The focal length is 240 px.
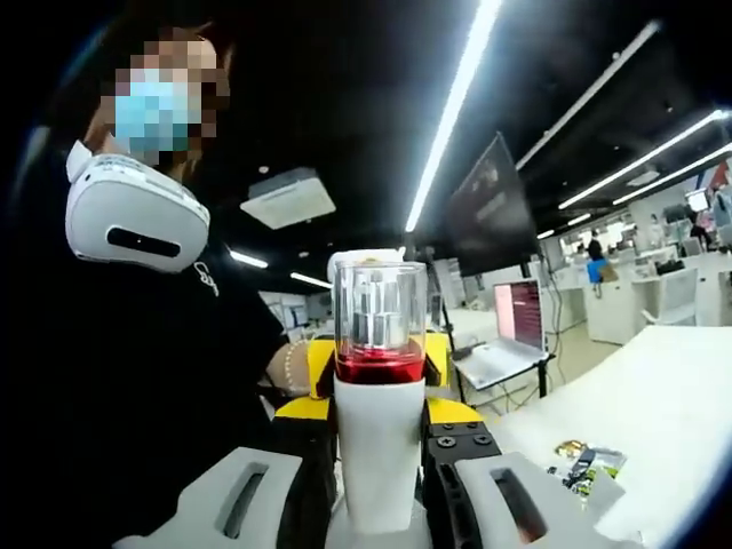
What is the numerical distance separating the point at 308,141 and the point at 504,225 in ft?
7.341

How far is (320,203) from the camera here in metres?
2.894

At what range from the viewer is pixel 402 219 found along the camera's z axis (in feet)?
14.869

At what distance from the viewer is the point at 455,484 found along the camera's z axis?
0.046 m

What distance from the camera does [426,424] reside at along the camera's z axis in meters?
0.086

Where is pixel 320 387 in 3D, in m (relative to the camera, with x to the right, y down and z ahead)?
(-0.027, 0.045, 0.098)

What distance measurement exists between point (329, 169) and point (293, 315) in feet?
13.430

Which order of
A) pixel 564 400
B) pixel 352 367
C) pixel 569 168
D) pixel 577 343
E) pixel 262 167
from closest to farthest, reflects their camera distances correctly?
1. pixel 352 367
2. pixel 564 400
3. pixel 262 167
4. pixel 577 343
5. pixel 569 168

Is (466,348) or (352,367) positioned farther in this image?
(466,348)

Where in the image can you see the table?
(641, 423)

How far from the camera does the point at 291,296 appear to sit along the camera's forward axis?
591.7 cm

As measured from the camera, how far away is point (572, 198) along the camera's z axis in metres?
4.079

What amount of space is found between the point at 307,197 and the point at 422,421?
2948 millimetres

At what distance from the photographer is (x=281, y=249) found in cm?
480.4

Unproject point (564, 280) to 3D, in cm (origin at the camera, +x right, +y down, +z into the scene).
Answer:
(269.1, -7.7, 280.8)

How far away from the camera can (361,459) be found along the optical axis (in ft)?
0.289

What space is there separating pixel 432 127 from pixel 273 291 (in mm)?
5306

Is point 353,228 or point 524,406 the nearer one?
point 524,406
